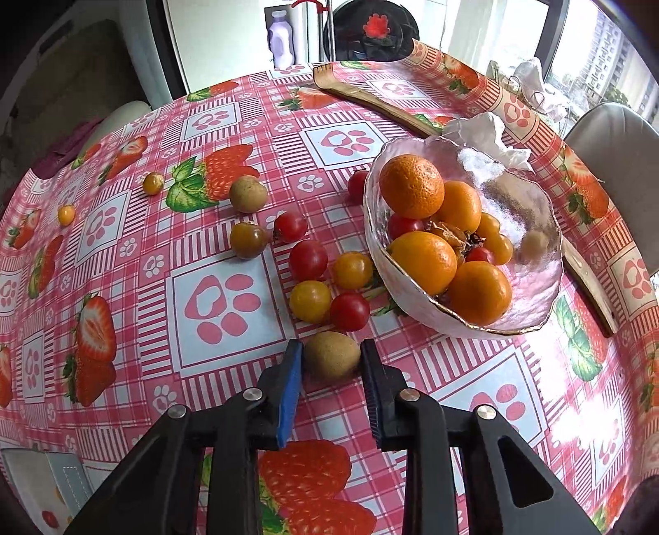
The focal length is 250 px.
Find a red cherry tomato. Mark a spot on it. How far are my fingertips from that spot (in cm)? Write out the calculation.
Where the fingertips would meet: at (331, 347), depth ≈ 13.1 cm
Red cherry tomato: at (307, 261), depth ≈ 13.3 cm
Forward = object depth - fingertip depth = 13.3 - 13.1 = 0.2 cm
Right of the fingertips ≈ -1.2 cm
Down from the fingertips ≈ -4.5 cm
Total distance = √(forward² + right² + down²) = √(0.2² + (-1.2)² + (-4.5)²) = 4.7 cm
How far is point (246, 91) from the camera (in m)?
0.267
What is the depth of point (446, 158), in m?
0.143
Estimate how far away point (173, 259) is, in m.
0.151
